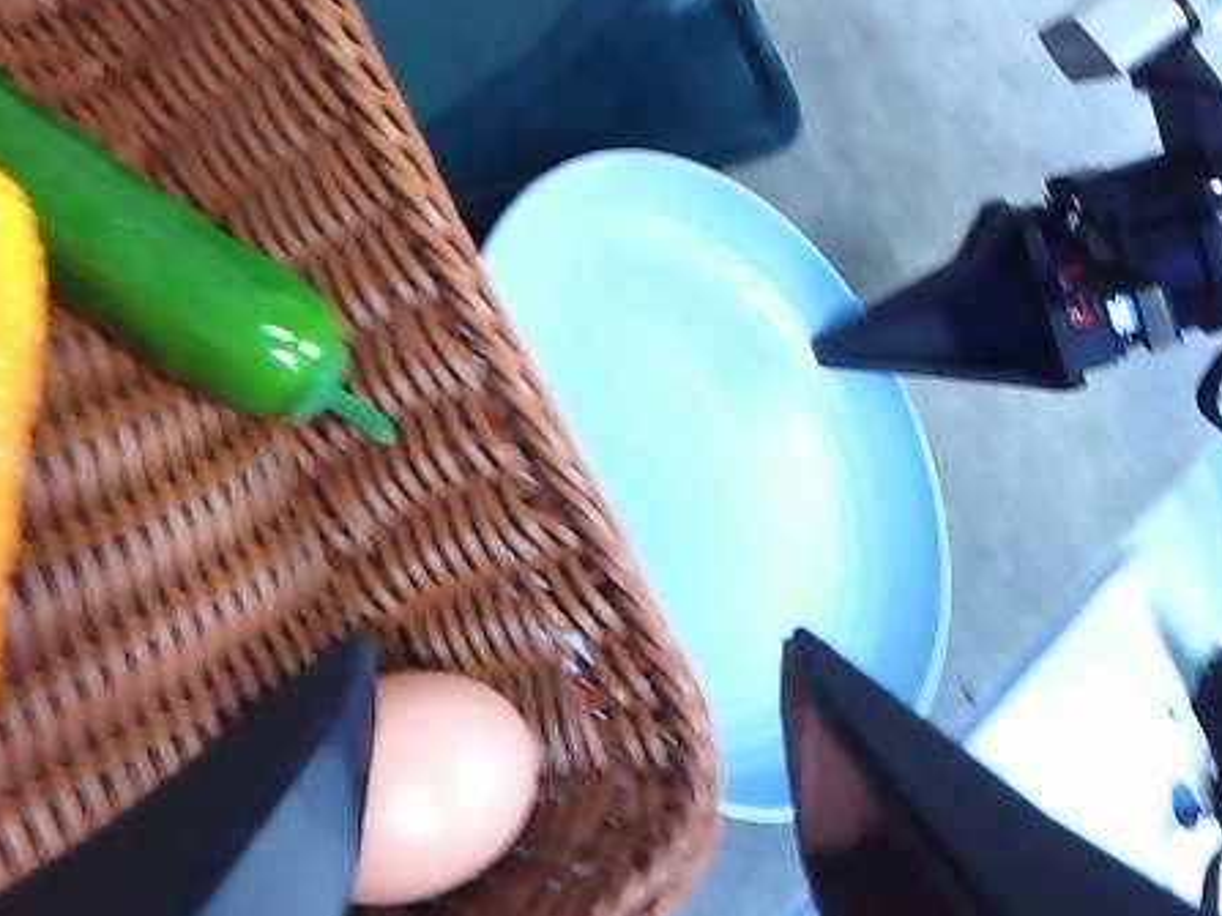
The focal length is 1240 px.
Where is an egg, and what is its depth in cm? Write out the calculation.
Position in the image: (455, 750)
Endpoints: (438, 893), (464, 679)
Span in pixels = sqrt((464 - 438)**2 + (893 - 679)**2) = 216 px
Actual span ~ 4.2 cm
Depth = focal length * actual span / span in pixels = 1240 * 4.2 / 216 = 24.1 cm
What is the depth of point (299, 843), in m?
0.097
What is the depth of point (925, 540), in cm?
42.3
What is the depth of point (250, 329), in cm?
26.1
